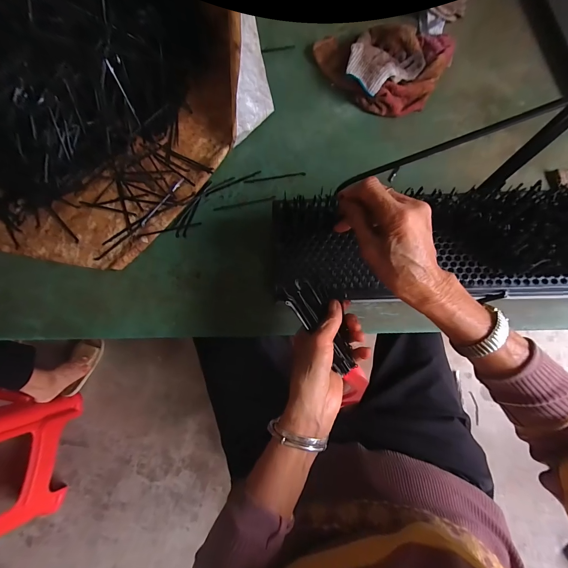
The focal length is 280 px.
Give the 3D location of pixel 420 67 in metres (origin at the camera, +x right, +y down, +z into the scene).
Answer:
(0.259, -0.410, 0.538)

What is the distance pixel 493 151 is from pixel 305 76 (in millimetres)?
386

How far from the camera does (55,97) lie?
480 mm

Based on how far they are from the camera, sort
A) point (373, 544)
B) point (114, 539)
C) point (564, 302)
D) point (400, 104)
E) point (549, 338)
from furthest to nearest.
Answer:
point (549, 338), point (114, 539), point (400, 104), point (564, 302), point (373, 544)

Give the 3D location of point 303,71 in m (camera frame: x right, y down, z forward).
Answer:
(0.038, -0.430, 0.573)

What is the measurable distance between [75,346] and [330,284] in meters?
1.050

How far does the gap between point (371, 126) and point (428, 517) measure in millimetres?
601

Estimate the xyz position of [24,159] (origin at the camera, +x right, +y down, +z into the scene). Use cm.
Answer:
(-46.0, -22.0, 50.2)

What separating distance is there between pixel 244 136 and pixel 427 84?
0.353 meters

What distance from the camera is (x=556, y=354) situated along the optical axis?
3.424 feet

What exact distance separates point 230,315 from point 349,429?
0.263 m

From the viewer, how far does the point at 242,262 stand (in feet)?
1.659

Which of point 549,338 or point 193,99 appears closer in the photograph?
point 193,99

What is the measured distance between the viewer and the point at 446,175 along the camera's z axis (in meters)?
0.542

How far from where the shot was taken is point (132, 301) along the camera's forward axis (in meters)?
0.467

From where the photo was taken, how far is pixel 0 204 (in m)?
0.503

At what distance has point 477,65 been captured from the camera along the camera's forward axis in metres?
0.565

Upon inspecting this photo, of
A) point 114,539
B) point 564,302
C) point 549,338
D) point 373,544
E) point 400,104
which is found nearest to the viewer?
point 373,544

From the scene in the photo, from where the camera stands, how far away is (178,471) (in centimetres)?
95.0

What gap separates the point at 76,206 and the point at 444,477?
28.37 inches

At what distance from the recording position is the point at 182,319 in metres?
0.472

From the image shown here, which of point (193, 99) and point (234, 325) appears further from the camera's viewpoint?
point (193, 99)
